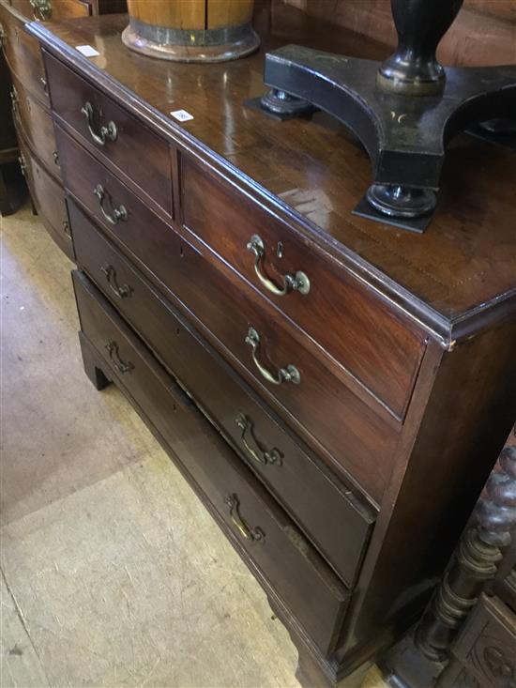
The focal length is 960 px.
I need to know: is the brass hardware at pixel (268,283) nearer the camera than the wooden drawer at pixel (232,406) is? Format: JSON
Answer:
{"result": true}
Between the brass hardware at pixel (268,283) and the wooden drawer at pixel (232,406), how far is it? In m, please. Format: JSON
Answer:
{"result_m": 0.34}
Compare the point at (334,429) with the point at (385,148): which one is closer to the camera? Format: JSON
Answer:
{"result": "point at (385,148)"}
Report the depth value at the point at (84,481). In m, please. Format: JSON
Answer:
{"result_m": 1.97}
